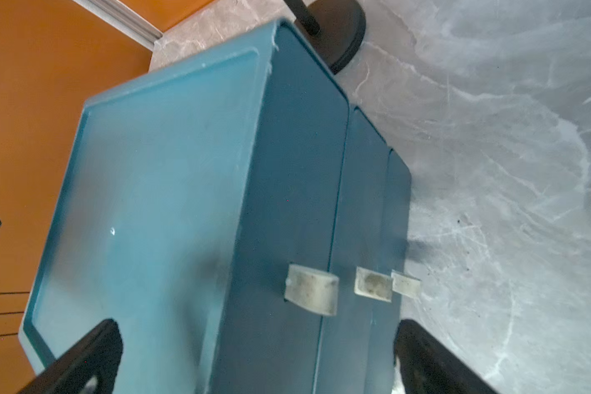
Question: How far is the pale tab handle near (312, 286) from where the picture was taken?
Answer: 10.3 cm.

Question: Check the length of the pale tab handle near (312, 286).
Answer: 2.0 cm.

